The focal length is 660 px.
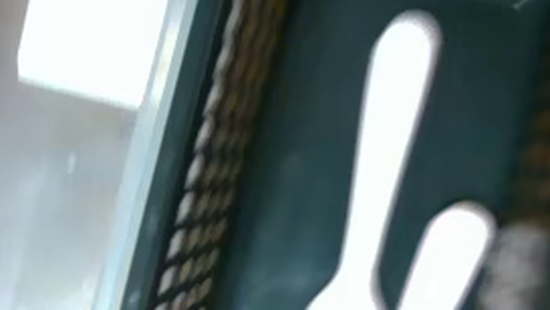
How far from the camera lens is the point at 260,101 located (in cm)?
25.9

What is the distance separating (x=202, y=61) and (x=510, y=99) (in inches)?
5.27

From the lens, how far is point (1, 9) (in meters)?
0.29

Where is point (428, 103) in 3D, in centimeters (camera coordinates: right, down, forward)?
(6.3, -2.1, 26.3)

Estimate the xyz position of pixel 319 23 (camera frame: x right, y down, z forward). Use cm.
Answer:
(1.9, -5.3, 26.9)

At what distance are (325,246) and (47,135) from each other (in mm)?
127

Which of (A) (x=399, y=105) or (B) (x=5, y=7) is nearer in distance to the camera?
(A) (x=399, y=105)

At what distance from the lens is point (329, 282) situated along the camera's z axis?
10.57 inches

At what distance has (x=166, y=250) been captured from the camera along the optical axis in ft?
0.66

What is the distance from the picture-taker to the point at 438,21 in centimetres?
26.1

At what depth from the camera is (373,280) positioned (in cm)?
26.5

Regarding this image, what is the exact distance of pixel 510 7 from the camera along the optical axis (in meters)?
0.26

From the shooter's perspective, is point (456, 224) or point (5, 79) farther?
point (5, 79)

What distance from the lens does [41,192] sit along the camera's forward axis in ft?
0.96

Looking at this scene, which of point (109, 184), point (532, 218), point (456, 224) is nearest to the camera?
point (532, 218)

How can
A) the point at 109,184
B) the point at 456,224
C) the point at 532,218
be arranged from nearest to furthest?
the point at 532,218 < the point at 456,224 < the point at 109,184

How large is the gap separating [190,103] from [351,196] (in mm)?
100

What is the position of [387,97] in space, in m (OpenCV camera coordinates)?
(0.047, -0.023, 0.264)

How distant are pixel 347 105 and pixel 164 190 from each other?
0.10m

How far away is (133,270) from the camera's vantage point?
0.19 m

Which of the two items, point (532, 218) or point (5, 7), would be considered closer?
point (532, 218)

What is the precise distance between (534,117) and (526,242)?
5.3 centimetres

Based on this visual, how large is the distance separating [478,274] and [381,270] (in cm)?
4.0
